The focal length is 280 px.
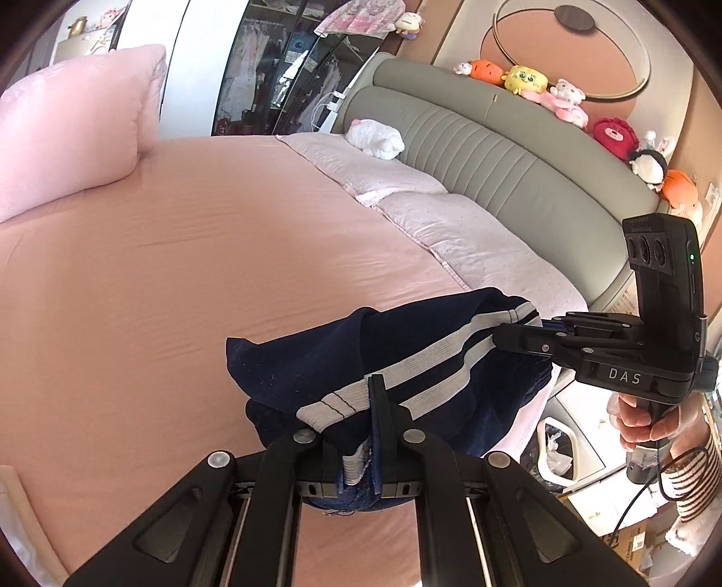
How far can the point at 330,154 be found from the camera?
38.57 inches

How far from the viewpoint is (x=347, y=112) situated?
4.290 feet

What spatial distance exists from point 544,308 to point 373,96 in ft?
4.388

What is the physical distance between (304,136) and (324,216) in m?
0.734

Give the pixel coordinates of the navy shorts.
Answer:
(361, 361)

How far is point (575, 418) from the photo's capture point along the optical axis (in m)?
0.654

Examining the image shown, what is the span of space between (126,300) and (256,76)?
2.075 m

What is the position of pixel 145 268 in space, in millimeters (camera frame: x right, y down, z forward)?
(-331, -60, 343)

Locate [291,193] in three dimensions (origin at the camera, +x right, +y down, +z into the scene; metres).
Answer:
(-0.175, -0.301, 0.683)

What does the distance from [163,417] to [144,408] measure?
0.025 meters

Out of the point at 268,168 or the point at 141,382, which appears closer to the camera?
the point at 141,382

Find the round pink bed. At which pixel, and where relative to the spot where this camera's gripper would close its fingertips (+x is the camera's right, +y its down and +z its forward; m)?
(226, 253), offset (-0.222, -0.126, 0.302)

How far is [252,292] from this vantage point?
0.392 metres

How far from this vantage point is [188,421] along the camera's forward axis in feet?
0.761

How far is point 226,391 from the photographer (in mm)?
274

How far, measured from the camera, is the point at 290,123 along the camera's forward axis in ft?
6.344

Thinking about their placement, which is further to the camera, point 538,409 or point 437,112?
point 437,112

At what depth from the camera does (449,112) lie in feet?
3.145

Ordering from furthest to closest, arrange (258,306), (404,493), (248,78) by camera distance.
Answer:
1. (248,78)
2. (258,306)
3. (404,493)
